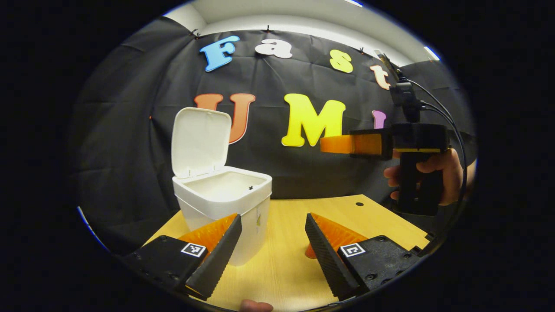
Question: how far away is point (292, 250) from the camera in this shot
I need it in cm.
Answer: 36.8 cm

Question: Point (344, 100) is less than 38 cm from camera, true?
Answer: No

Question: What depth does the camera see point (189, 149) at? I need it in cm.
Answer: 28.9 cm

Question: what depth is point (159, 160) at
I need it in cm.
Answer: 55.7 cm

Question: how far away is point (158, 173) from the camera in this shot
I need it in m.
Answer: 0.555 m

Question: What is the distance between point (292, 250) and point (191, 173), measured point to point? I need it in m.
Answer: 0.411 m

